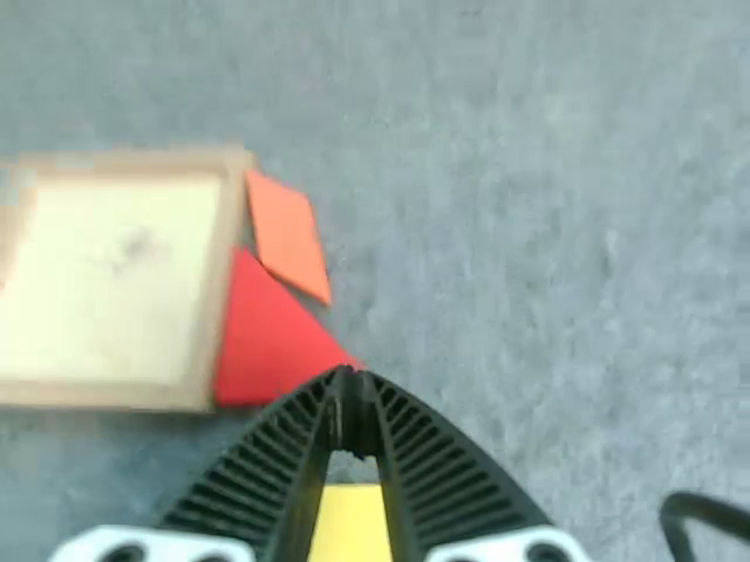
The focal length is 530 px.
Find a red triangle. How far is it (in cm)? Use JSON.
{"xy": [277, 348], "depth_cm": 21.3}
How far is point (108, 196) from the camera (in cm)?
25.8
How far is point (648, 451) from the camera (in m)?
0.183
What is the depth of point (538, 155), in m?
0.236
